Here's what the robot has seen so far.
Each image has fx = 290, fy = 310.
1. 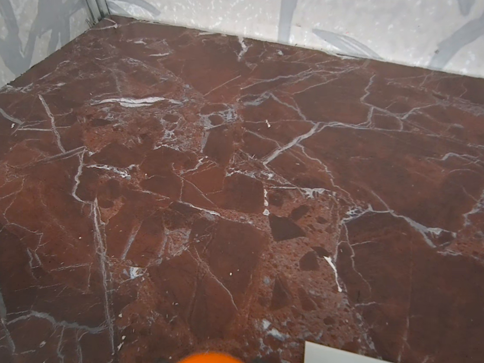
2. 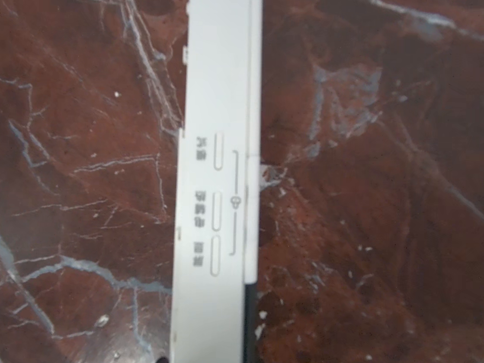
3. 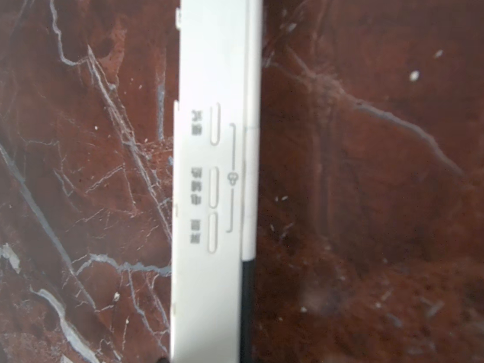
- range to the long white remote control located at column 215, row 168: 7.8 cm.
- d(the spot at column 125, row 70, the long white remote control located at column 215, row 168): 9.3 cm.
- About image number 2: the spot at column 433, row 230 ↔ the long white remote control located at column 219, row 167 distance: 7.8 cm.
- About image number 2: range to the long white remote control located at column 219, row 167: 8.2 cm.
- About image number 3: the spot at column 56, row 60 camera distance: 17.2 cm.
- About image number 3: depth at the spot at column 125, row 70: 14.1 cm.
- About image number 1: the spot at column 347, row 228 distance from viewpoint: 24.8 cm.
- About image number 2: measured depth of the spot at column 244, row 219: 8.1 cm.
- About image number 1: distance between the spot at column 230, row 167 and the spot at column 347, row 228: 11.8 cm.
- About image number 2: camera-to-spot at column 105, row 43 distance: 12.0 cm.
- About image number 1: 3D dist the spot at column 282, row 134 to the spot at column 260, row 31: 24.4 cm.
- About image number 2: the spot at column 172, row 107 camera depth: 11.6 cm.
